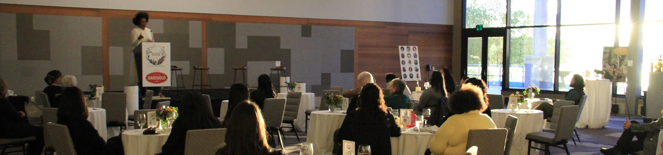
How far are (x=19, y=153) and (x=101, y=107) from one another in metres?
1.36

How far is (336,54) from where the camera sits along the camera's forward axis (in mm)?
13352

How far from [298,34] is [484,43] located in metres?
5.53

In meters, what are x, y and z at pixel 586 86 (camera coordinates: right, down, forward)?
(4.95, 0.17, 9.67)

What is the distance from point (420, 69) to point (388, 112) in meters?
10.5

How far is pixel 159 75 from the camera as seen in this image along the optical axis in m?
7.71

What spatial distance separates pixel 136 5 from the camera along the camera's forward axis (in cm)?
1084

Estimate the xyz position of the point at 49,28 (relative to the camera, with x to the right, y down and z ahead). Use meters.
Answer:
(-5.76, -1.00, 10.16)

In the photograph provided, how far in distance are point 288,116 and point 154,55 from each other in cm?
223

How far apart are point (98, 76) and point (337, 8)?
6.08m

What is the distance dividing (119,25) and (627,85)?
37.4 feet

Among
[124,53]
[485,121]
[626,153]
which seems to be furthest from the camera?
[124,53]

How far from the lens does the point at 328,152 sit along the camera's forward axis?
6328mm

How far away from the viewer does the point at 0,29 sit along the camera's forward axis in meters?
9.84

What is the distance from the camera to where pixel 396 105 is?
18.9 ft

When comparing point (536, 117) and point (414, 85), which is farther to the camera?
point (414, 85)

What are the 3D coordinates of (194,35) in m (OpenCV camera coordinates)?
(-3.16, -0.97, 11.48)

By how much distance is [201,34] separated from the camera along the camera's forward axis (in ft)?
38.0

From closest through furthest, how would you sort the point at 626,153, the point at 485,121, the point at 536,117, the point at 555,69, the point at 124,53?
the point at 485,121
the point at 626,153
the point at 536,117
the point at 124,53
the point at 555,69

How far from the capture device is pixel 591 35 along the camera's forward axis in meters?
12.4

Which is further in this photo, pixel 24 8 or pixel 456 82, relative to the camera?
pixel 456 82

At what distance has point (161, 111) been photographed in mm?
4457

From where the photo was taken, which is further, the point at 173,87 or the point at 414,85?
the point at 414,85
